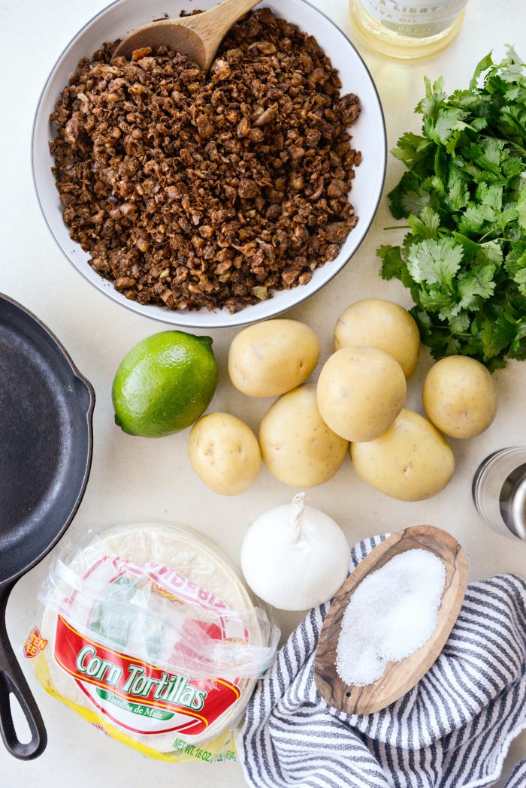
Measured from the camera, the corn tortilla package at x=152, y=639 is 55.5 cm away.
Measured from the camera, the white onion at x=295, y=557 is 53.8 cm away.
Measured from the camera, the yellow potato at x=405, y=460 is 53.9 cm away.
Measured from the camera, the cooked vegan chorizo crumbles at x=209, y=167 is 51.8 cm away.
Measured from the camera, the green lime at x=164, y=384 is 52.7 cm away.
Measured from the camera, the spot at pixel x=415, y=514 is 58.4 cm away.
